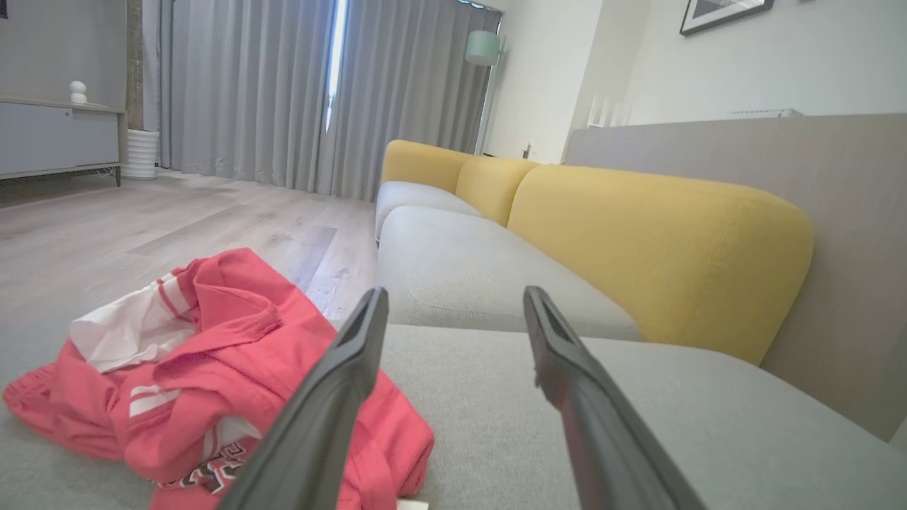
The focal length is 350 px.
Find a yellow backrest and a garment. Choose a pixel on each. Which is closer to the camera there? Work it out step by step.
Yellow backrest: at (691, 248), depth: about 73.6 cm
Garment: at (165, 388), depth: about 19.4 cm
Depths: 19.4 < 73.6
Closer to the camera: garment
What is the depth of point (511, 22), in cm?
301.1
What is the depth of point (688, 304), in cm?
73.6
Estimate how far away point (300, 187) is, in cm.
341.4
